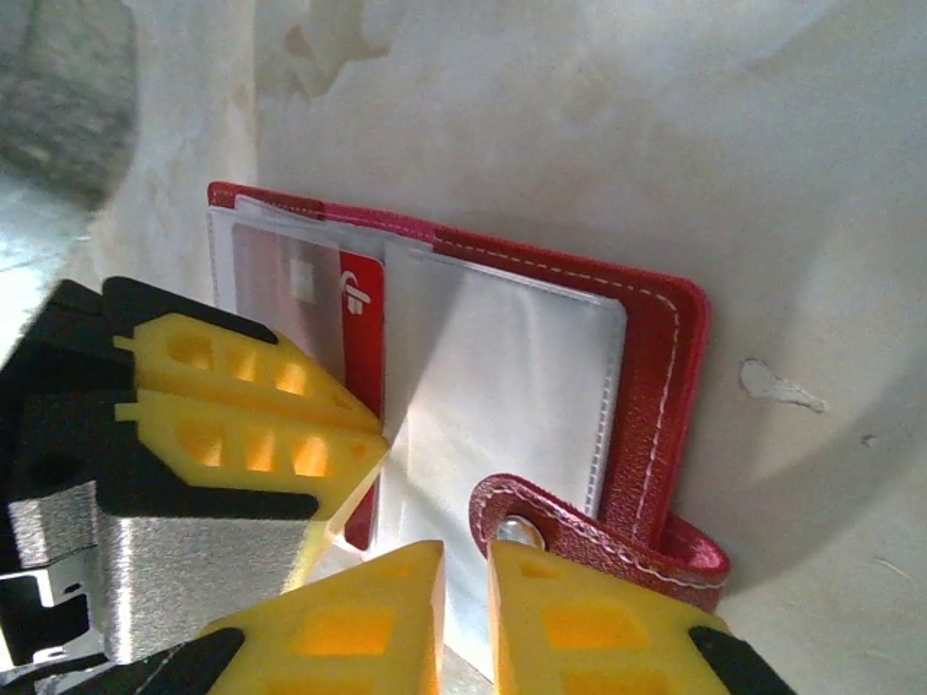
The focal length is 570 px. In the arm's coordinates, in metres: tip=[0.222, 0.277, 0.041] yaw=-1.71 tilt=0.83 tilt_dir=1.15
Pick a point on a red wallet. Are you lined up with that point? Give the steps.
Red wallet: pixel (639, 542)
Where the gripper would land if it went straight down: (545, 522)
Gap right in the picture ≈ 0.017 m
Gap up in the picture ≈ 0.002 m
Picture right, in the arm's axes = (cos(yaw), sin(yaw)) = (cos(-1.71), sin(-1.71)) = (-0.139, -0.990)
Picture up, in the arm's axes = (-sin(yaw), cos(yaw)) = (0.990, -0.139)
Move = gap right · picture right + gap up · picture up = 0.017 · (-0.139, -0.990) + 0.002 · (0.990, -0.139) = (0.000, -0.017) m
New position = tip + move = (0.222, 0.277) + (0.000, -0.017) = (0.222, 0.260) m
Distance to move = √(0.000² + (-0.017)²) = 0.017 m
Lined up (within 0.02 m)? 0.017 < 0.02, so yes
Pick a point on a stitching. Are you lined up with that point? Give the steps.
Stitching: pixel (587, 532)
Where the gripper would land if it went straight down: (545, 522)
Gap right in the picture ≈ 0.009 m
Gap up in the picture ≈ 0.002 m
Picture right, in the arm's axes = (cos(yaw), sin(yaw)) = (cos(-1.71), sin(-1.71)) = (-0.139, -0.990)
Picture up, in the arm's axes = (-sin(yaw), cos(yaw)) = (0.990, -0.139)
Move = gap right · picture right + gap up · picture up = 0.009 · (-0.139, -0.990) + 0.002 · (0.990, -0.139) = (0.001, -0.009) m
New position = tip + move = (0.222, 0.277) + (0.001, -0.009) = (0.223, 0.268) m
Distance to move = √(0.001² + (-0.009)²) = 0.009 m
Lined up (within 0.02 m)? 0.009 < 0.02, so yes
